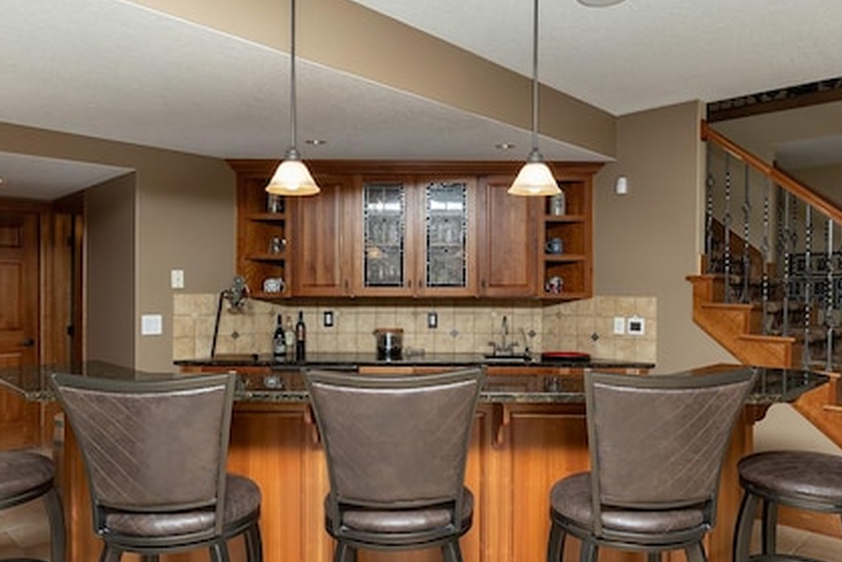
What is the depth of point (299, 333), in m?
4.69
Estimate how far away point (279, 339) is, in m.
4.66
